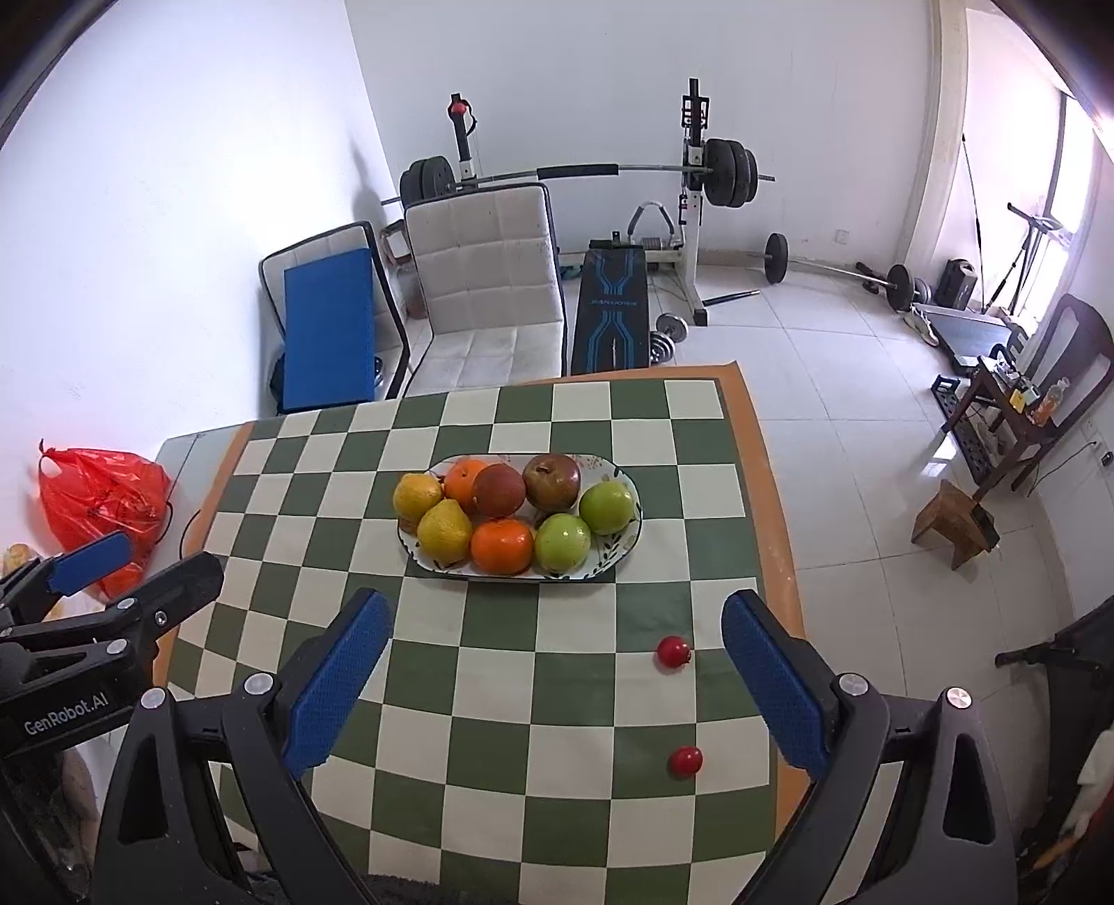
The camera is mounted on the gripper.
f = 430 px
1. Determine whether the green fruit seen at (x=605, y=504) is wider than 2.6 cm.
Yes.
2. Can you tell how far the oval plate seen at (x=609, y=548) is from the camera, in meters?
0.442 m.
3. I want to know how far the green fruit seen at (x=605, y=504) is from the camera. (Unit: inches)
16.7 in.
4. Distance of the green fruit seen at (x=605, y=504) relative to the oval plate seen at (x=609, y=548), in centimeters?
5.1 cm.
